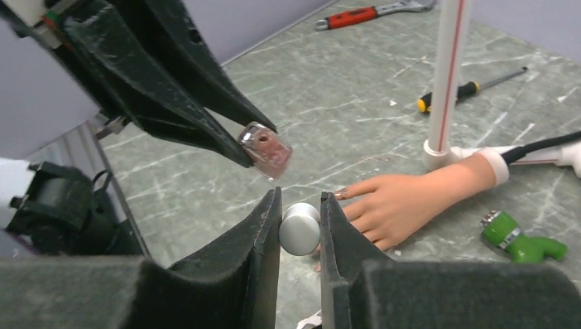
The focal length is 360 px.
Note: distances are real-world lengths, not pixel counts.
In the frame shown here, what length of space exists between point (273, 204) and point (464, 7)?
0.874 ft

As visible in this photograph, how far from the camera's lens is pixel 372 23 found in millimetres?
729

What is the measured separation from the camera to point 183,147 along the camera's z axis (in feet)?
2.07

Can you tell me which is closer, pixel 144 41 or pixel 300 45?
pixel 144 41

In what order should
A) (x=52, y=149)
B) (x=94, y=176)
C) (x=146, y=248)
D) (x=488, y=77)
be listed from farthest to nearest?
(x=52, y=149) → (x=94, y=176) → (x=488, y=77) → (x=146, y=248)

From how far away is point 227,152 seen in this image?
23.8cm

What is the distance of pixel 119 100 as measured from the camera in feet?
0.72

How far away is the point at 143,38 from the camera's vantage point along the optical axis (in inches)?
8.20

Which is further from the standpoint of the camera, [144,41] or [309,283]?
[309,283]

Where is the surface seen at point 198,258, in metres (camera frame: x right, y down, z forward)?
(-0.020, 0.020, 0.080)

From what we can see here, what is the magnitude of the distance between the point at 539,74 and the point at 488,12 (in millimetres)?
165

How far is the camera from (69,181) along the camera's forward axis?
1.458ft

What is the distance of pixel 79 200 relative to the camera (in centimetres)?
44.5

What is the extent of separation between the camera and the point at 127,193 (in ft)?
1.96

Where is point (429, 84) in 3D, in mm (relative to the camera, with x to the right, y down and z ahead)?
(236, -137, 592)

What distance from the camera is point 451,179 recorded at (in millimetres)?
419

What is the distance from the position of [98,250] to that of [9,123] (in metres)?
0.34

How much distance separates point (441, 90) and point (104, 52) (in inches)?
12.42

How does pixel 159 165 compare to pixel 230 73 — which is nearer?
pixel 159 165

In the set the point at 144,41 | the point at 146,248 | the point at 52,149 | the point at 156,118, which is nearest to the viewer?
the point at 144,41

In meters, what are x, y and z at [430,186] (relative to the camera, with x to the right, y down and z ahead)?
(0.169, 0.026, 0.423)

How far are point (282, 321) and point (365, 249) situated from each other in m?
0.38

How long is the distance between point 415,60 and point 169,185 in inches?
18.81
